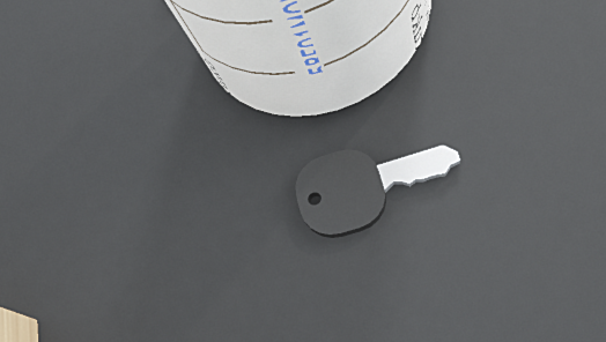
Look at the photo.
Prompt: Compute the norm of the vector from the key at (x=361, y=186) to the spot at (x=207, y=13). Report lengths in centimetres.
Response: 6.6 cm.

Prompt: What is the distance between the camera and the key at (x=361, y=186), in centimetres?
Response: 20.3 cm.

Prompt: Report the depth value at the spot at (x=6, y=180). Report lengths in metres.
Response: 0.236 m.

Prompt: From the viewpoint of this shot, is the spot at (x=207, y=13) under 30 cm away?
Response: Yes.

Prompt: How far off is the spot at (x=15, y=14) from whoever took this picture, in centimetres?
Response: 26.5 cm.

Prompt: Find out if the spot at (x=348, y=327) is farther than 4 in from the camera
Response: Yes.

